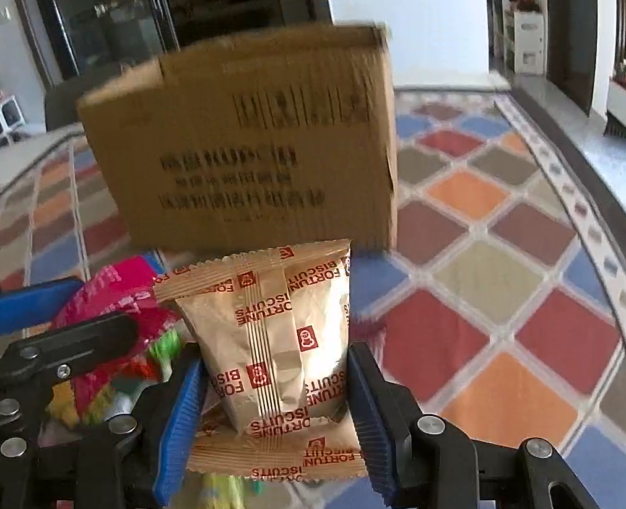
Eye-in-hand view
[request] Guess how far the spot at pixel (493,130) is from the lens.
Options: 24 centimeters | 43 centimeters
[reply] 43 centimeters
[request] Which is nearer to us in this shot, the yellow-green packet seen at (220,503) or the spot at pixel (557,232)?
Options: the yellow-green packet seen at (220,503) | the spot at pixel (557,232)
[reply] the yellow-green packet seen at (220,503)
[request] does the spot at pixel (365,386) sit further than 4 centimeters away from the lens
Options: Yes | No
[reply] Yes
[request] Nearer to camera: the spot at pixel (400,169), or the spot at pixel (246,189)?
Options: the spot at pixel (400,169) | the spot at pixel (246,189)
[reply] the spot at pixel (246,189)
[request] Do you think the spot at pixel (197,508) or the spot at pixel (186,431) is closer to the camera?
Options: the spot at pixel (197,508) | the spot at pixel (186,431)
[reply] the spot at pixel (186,431)
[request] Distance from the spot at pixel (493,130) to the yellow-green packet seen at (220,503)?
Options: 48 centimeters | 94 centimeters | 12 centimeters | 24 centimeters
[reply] 48 centimeters
